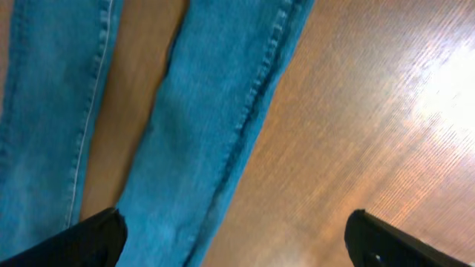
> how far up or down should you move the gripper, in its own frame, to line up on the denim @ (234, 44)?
0.050 m up
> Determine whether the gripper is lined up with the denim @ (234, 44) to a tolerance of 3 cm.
No
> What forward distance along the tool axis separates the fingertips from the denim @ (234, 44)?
About 0.211 m
